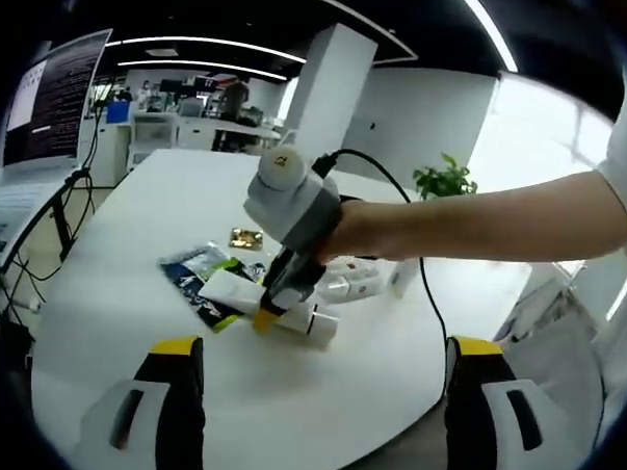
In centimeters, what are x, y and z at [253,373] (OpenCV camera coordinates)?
(-6.8, 14.9, 19.9)

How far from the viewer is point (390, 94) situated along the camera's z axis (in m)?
2.959

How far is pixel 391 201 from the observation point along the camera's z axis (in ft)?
3.552

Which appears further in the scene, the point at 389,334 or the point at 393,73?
the point at 393,73

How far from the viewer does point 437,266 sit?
560 mm

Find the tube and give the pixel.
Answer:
(288, 316)

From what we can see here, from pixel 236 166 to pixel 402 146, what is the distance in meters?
2.761

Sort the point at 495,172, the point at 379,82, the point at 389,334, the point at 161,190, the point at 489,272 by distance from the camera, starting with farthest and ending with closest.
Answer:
the point at 379,82, the point at 495,172, the point at 489,272, the point at 161,190, the point at 389,334

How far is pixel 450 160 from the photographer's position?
976mm

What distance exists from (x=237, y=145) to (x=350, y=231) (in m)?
3.322

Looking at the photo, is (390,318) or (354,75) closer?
(390,318)

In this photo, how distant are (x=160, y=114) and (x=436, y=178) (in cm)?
200.4

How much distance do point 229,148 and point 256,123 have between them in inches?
21.41

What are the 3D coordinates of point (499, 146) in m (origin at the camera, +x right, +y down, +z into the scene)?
(2.076, -1.032, 1.670)

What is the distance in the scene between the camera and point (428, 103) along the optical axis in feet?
7.879

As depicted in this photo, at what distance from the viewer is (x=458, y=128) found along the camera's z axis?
2.097m

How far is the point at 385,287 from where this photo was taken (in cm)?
40.7

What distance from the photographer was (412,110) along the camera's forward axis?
2650 mm

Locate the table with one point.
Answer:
(134, 250)
